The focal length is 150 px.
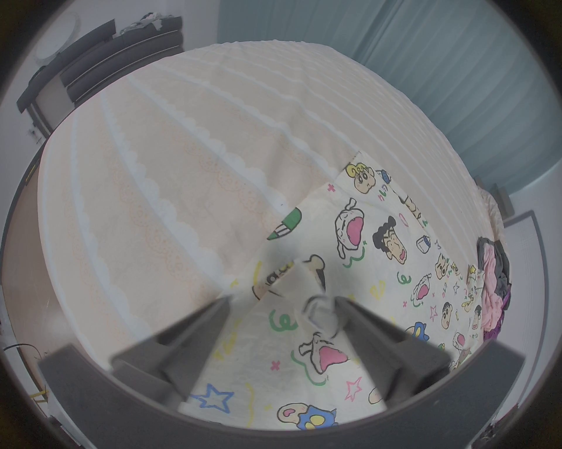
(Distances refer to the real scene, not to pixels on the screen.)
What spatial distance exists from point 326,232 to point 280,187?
0.06m

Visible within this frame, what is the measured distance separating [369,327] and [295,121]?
22.3cm

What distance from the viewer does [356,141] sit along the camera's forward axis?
0.20 m

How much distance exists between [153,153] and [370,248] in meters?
0.24

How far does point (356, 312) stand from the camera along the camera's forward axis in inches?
3.05

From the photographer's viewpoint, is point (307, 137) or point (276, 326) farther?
point (307, 137)

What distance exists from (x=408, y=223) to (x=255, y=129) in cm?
22.7

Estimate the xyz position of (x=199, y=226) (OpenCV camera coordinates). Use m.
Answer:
(-0.063, 0.002, 0.110)

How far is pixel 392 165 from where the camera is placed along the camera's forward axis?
0.666ft

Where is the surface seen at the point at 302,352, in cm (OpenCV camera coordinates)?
(1.6, 8.8, 8.5)

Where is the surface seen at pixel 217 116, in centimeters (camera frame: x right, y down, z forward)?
(-7.6, -13.1, 15.2)

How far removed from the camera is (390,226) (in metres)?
0.15

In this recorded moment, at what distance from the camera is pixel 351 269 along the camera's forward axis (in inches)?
4.97

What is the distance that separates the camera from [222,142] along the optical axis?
141 millimetres

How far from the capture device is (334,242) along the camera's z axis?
0.13 metres

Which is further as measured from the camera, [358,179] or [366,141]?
[366,141]

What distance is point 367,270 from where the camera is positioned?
0.13 meters

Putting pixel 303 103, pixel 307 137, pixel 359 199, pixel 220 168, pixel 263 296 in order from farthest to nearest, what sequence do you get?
pixel 303 103
pixel 307 137
pixel 359 199
pixel 220 168
pixel 263 296

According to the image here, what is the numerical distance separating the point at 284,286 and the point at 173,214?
103 mm

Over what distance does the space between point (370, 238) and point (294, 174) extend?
10.1cm

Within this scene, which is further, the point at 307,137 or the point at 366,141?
the point at 366,141

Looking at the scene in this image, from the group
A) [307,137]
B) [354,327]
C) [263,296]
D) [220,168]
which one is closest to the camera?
[354,327]

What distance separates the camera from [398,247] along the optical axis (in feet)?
0.48
